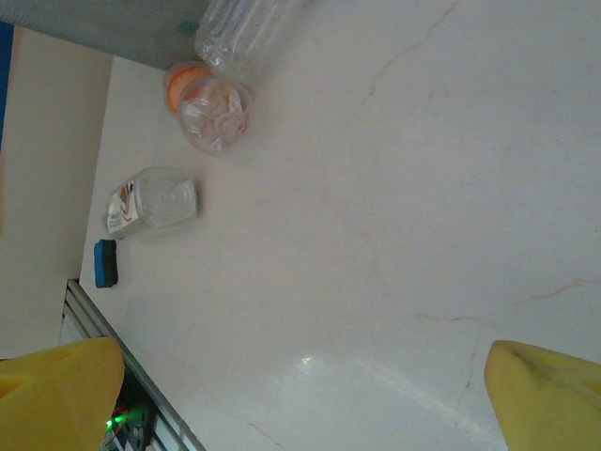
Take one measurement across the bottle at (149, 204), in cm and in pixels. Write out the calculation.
Physical size ≈ 5.8 cm
Opposite edges: (141, 171), (155, 229)
Size in the image = √((155 − 141)² + (229 − 171)²) = 60 px
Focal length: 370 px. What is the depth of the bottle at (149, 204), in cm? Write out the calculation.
Depth = focal length × physical size ÷ size in the image = 370 × 5.8 ÷ 60 = 35.8 cm
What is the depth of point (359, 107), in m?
0.260
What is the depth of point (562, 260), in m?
0.172
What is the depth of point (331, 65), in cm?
28.1
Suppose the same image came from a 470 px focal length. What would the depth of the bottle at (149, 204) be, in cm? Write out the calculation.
Depth = focal length × physical size ÷ size in the image = 470 × 5.8 ÷ 60 = 45.4 cm
